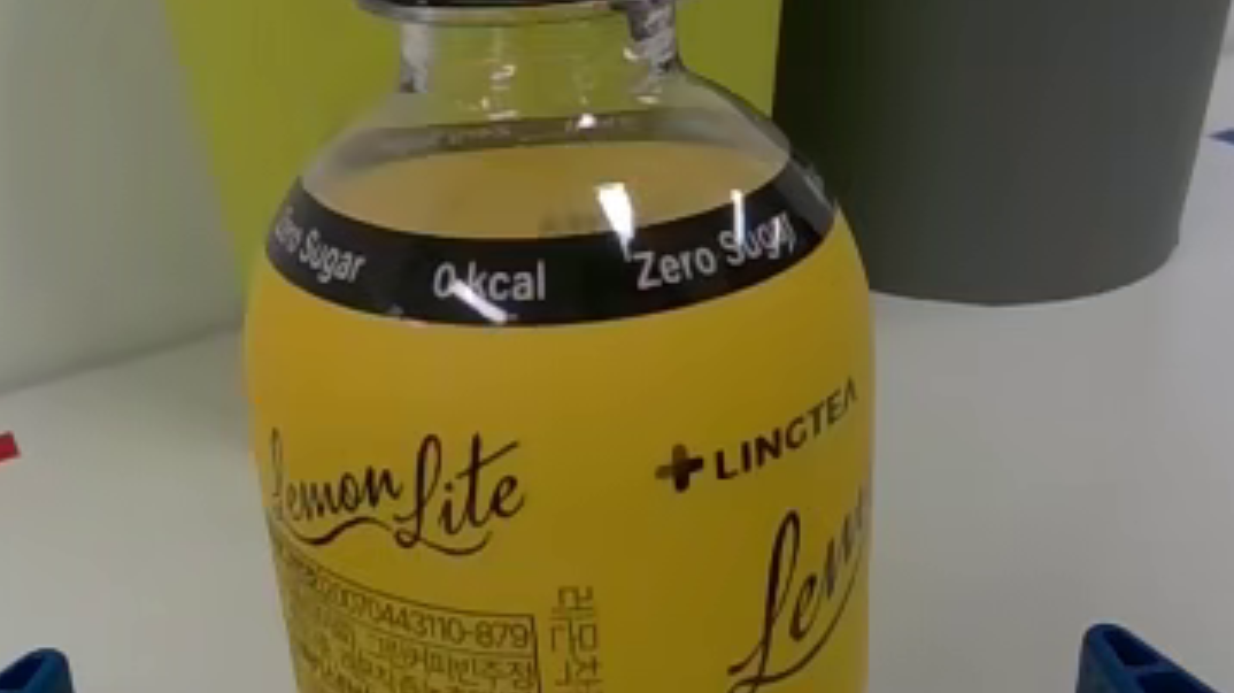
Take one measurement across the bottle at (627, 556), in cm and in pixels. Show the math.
Actual size ≈ 5.8 cm
Edge pixels: (274, 556), (866, 556)
Apparent size = 866 - 274 = 592 px
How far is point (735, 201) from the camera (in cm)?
11.6
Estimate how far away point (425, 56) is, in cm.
11.6
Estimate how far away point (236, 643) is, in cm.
33.9
